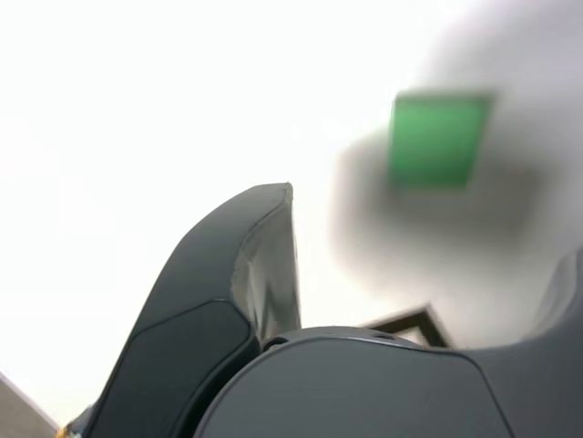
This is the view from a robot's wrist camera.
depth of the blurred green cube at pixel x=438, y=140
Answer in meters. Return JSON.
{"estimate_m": 0.204}
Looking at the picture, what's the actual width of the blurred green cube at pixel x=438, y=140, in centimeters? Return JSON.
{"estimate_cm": 4.9}
